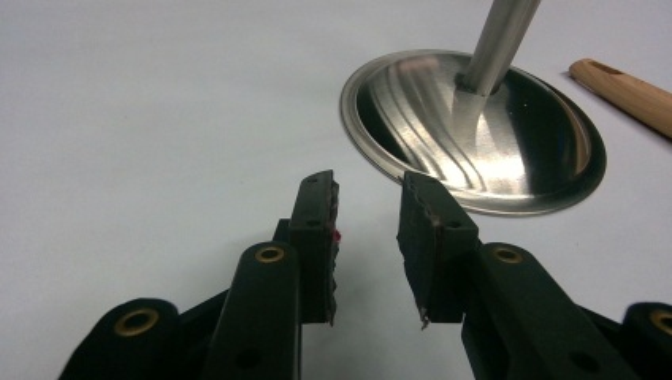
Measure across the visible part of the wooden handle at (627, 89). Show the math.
True size ≈ 2.0 cm
Edge pixels: (618, 106), (634, 77)
Apparent size = √((634 - 618)² + (106 - 77)²) = 33 px
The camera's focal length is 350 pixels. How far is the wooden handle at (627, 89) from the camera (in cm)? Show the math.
Depth = focal length × true size / apparent size = 350 × 2.0 / 33 = 21.2 cm
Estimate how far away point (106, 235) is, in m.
0.135
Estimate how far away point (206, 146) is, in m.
0.171
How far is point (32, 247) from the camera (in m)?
0.129
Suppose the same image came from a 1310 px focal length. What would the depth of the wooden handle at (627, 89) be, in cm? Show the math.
Depth = focal length × true size / apparent size = 1310 × 2.0 / 33 = 79.4 cm
